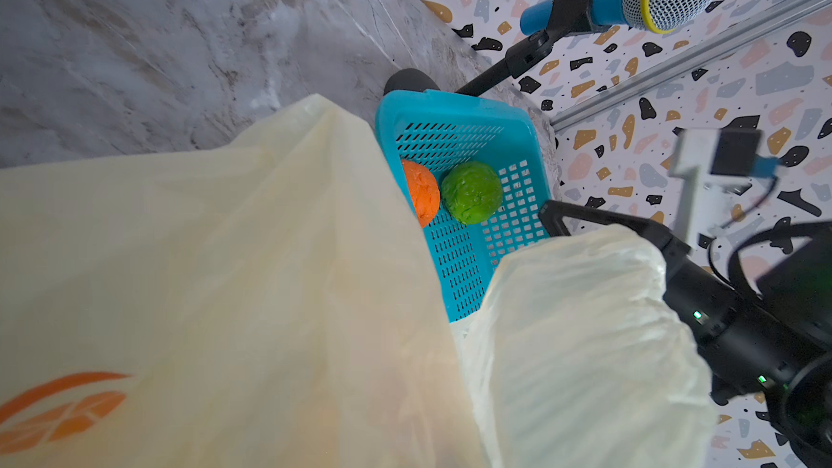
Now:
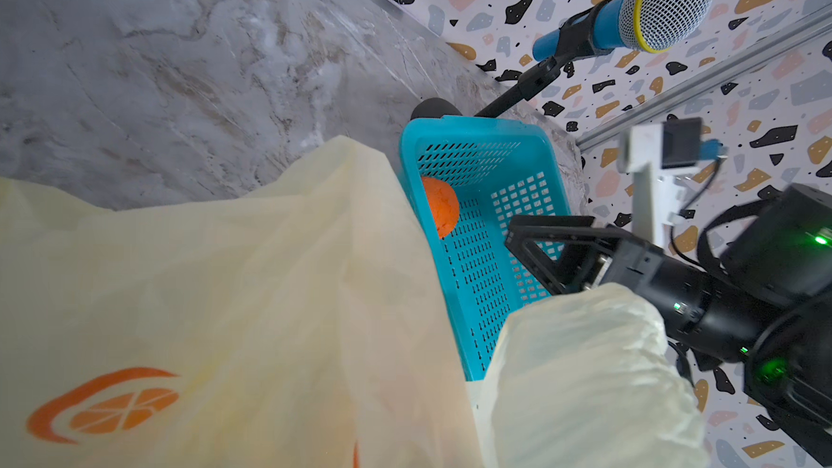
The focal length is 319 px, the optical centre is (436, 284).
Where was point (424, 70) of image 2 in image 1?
[396, 28]
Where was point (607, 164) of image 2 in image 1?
[580, 146]
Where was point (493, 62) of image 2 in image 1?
[470, 27]
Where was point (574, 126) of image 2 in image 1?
[549, 105]
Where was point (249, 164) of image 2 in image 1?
[183, 125]
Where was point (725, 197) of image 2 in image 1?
hidden
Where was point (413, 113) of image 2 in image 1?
[388, 82]
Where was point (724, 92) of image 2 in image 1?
[695, 77]
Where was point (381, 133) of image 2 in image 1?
[348, 97]
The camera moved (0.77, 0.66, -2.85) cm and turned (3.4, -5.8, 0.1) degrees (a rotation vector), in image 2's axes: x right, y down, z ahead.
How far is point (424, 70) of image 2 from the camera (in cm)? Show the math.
Same point in image 1: (396, 28)
Lens distortion: small, but non-square pixels can throw off triangulation
Estimated depth: about 43.0 cm
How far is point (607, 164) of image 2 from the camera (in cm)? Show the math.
Same point in image 1: (580, 146)
Lens distortion: small, but non-square pixels can throw off triangulation
Estimated depth: about 77.5 cm
